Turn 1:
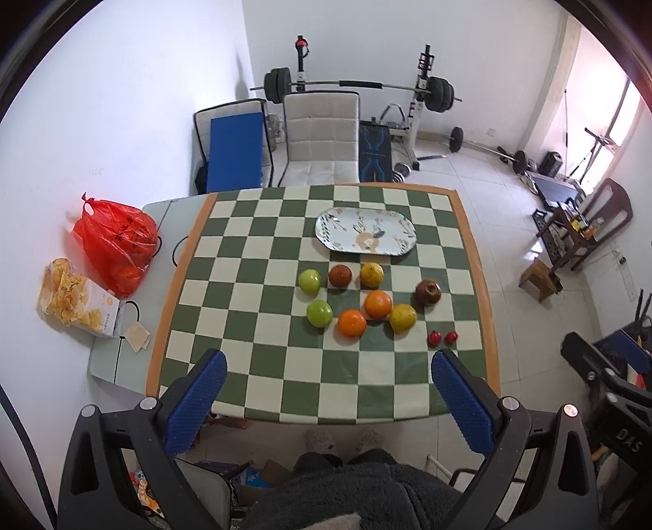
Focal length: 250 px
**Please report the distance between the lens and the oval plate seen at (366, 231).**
about 691 mm

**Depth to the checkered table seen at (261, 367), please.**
about 523 mm

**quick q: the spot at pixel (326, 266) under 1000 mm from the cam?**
yes

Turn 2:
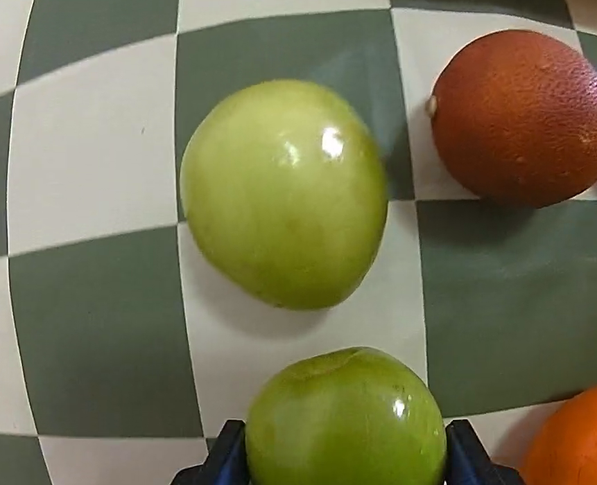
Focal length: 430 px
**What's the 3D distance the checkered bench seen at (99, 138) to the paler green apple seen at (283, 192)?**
about 77 mm

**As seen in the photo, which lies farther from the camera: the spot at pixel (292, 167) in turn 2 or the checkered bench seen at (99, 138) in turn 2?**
the checkered bench seen at (99, 138) in turn 2

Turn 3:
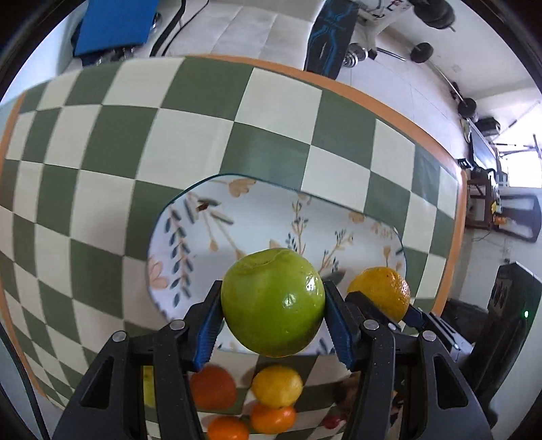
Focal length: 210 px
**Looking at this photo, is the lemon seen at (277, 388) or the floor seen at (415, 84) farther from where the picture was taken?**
the floor

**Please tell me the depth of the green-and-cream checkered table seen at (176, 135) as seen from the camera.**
about 163 mm

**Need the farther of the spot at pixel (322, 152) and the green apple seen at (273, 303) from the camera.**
the spot at pixel (322, 152)

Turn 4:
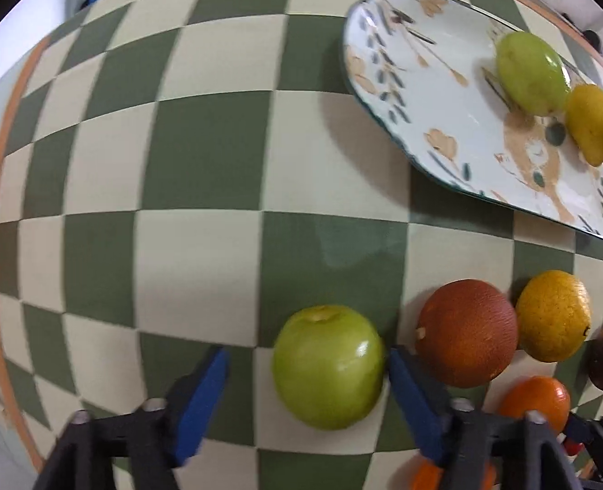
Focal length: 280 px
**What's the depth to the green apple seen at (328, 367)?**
about 98 mm

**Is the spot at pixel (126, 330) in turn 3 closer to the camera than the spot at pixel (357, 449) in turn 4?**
no

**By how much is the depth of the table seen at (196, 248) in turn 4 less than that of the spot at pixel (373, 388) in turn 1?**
347 mm

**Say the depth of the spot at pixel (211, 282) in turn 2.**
about 124 mm

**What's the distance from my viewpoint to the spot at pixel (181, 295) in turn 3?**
about 165 mm

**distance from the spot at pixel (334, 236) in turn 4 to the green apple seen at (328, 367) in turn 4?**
about 72 mm

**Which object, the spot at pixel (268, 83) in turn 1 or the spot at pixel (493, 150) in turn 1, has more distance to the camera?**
the spot at pixel (493, 150) in turn 1

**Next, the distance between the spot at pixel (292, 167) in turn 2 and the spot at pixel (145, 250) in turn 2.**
about 58 mm

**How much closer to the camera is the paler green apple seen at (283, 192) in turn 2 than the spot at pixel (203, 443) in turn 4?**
51 mm

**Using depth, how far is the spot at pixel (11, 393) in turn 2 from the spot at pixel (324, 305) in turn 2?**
about 125 mm

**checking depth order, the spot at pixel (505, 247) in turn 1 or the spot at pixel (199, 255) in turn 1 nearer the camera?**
the spot at pixel (199, 255) in turn 1

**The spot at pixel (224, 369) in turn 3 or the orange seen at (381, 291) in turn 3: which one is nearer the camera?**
the orange seen at (381, 291) in turn 3

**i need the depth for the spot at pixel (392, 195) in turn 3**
about 223 mm

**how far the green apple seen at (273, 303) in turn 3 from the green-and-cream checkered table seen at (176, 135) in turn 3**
about 166 mm

